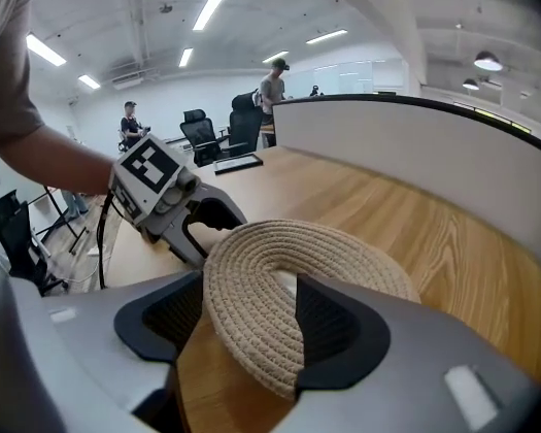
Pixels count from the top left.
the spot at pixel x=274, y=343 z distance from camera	110 mm.
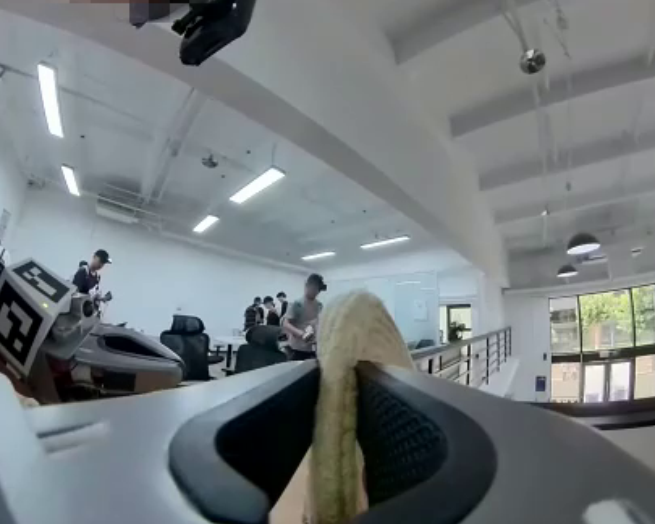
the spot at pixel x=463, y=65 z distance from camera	1964 mm.
